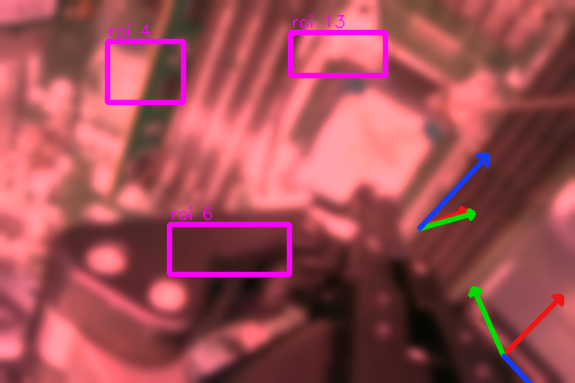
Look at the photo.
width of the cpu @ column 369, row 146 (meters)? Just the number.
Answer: 0.043
